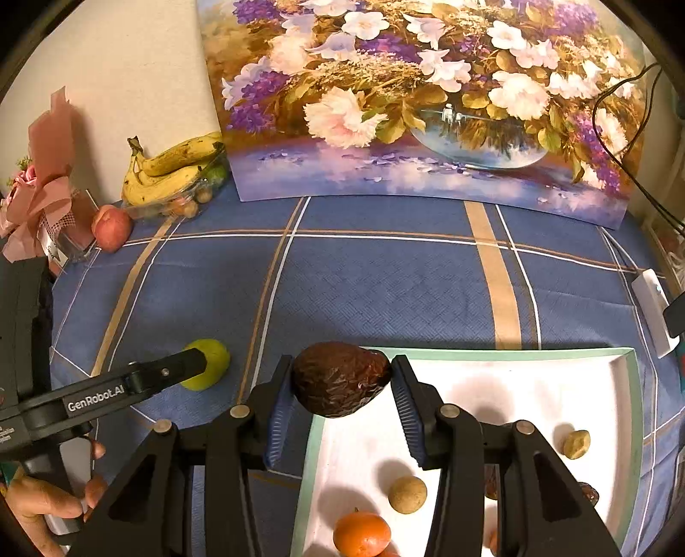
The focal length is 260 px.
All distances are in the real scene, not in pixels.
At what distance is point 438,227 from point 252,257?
0.199 m

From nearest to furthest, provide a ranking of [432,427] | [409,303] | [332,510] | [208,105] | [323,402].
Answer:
[432,427] < [323,402] < [332,510] < [409,303] < [208,105]

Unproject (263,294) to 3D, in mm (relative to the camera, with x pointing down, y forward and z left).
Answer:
(0, 238, 72)

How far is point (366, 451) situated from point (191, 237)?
320mm

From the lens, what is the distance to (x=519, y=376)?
6.55 inches

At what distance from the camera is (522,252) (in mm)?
226

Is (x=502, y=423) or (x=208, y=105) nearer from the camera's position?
(x=502, y=423)

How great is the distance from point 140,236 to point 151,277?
0.436 feet

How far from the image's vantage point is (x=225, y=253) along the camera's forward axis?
0.275 meters

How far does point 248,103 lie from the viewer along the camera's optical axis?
22.9cm

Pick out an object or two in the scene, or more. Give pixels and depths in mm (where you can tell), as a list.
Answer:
- white tray (471,356): 163 mm
- tangerine (362,534)
- blue-checked cloth worktop (385,291): 222 mm

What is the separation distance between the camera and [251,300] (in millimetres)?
236

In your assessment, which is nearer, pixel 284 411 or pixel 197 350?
pixel 284 411

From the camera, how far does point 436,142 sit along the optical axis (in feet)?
0.777

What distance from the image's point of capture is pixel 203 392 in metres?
0.193

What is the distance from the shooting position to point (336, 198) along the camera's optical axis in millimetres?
303

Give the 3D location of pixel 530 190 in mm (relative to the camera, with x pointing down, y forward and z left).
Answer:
(-129, 244, -233)

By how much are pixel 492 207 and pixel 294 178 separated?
0.245 meters
